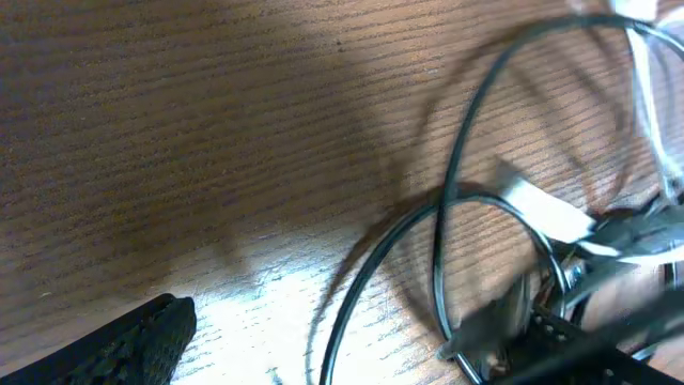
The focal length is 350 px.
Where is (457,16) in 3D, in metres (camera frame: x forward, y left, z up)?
(0.136, -0.045, 0.070)

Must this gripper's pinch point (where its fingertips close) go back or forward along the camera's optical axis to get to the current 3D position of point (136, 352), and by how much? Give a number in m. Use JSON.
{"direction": "back", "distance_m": 0.017}

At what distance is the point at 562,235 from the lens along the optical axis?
6.62 inches

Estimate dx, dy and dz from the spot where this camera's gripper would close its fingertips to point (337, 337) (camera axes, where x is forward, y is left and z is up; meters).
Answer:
(0.037, 0.002, -0.021)

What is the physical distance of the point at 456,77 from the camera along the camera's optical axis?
0.455ft

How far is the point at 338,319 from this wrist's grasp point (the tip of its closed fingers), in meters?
0.039

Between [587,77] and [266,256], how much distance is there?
0.554 feet

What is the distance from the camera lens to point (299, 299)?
0.125 meters

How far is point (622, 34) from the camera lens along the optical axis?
0.170 m

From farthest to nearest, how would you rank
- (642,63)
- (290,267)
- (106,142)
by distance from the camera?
(642,63)
(290,267)
(106,142)

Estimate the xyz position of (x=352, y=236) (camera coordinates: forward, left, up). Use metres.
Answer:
(0.130, -0.003, -0.016)

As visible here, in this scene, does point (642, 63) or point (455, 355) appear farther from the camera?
point (642, 63)

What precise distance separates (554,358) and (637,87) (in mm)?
172

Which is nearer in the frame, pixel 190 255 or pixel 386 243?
pixel 190 255

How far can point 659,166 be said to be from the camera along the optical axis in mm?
192

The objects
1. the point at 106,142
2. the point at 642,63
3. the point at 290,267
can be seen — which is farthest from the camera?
the point at 642,63

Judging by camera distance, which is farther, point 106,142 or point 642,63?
point 642,63

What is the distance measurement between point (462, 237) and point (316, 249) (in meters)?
0.064

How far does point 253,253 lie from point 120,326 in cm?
4.8

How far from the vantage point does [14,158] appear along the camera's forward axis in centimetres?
9.2

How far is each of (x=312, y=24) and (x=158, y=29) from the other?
1.86 inches

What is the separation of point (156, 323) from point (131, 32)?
8.1 cm

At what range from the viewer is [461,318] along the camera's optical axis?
0.153 m

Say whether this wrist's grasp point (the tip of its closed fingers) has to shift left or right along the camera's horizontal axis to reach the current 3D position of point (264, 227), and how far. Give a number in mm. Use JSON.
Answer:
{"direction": "left", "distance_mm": 26}

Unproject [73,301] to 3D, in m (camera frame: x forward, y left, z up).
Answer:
(0.100, 0.079, -0.032)

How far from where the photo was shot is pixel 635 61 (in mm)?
176

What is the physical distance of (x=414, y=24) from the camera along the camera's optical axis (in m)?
0.130
